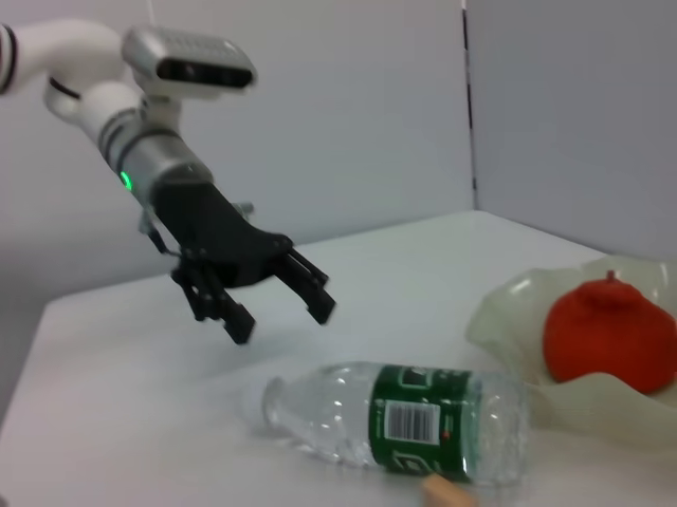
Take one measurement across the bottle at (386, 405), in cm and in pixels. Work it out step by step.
True size ≈ 5.8 cm
Edges: (381, 467), (390, 365)
Size in the image = √((390 − 381)² + (467 − 365)²) = 102 px
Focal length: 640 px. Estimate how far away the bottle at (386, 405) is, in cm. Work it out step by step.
Distance from the camera = focal length × true size / size in the image = 640 × 5.8 / 102 = 36.4 cm
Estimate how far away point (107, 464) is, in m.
0.43
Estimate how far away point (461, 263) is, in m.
0.73
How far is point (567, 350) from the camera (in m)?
0.43
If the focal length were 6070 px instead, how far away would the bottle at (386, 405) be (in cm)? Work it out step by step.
Distance from the camera = focal length × true size / size in the image = 6070 × 5.8 / 102 = 345.2 cm
